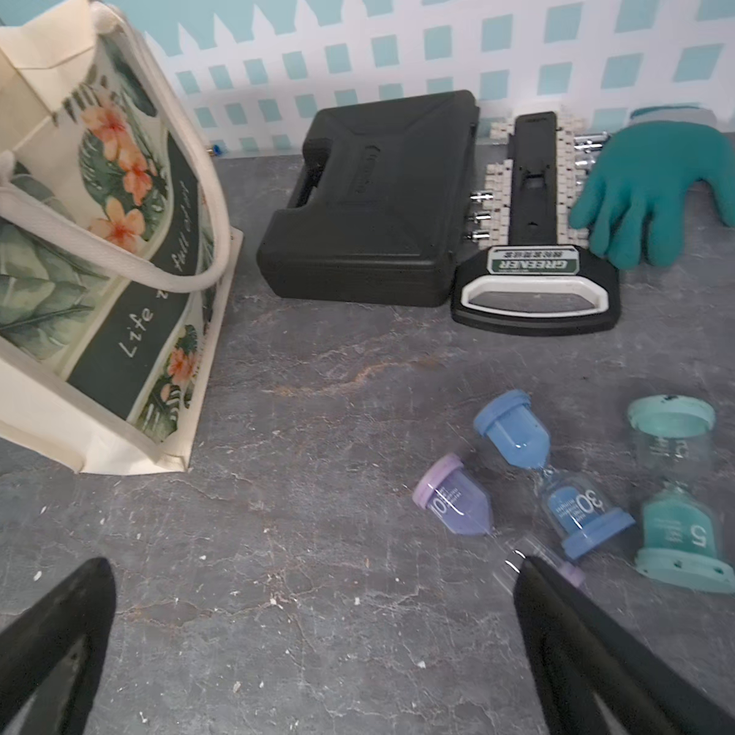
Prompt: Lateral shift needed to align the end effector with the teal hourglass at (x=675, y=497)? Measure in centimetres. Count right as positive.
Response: 21

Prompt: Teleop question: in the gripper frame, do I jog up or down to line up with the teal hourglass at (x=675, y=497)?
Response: down

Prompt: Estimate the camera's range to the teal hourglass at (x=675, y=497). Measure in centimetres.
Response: 24

